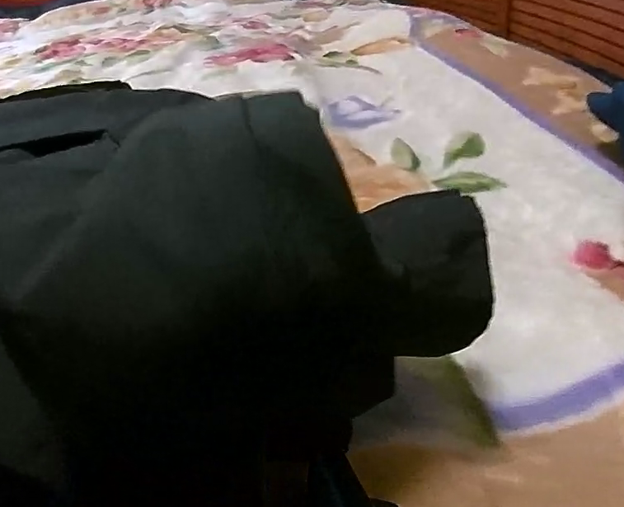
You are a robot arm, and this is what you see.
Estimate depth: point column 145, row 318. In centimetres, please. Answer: Estimated at 7.5 cm.
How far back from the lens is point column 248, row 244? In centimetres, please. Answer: It's about 8.0 cm away.
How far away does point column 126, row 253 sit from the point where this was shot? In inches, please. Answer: 3.0 in, roughly.
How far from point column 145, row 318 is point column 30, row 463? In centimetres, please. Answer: About 3.1 cm apart.
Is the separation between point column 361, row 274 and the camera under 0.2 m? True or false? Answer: true
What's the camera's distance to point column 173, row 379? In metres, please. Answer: Its depth is about 0.079 m.
